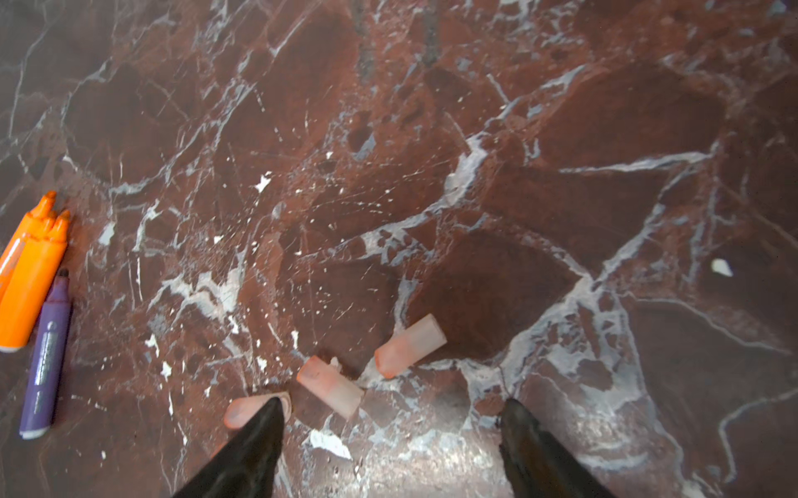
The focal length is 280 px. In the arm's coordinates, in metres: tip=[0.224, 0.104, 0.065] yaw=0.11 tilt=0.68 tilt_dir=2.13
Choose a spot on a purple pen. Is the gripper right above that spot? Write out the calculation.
Purple pen: at (56, 306)
Going straight down, the gripper lands at: (421, 367)
Offset right in the picture: about -0.295 m
Offset up in the picture: about 0.027 m
Picture right, in the arm's axes = (cos(yaw), sin(yaw)) = (cos(0.11), sin(0.11)) = (0.994, 0.110)
Picture up, in the arm's axes = (-sin(yaw), cos(yaw)) = (-0.110, 0.994)
Move = offset right * picture right + offset up * picture up = -0.295 * (0.994, 0.110) + 0.027 * (-0.110, 0.994) = (-0.296, -0.006) m
Target = tip + move = (0.224, 0.104) + (-0.296, -0.006) = (-0.072, 0.098) m
Distance to move = sqrt((-0.296)^2 + (-0.006)^2) = 0.296 m
Lined up (within 0.02 m)? 0.296 >= 0.02, so no
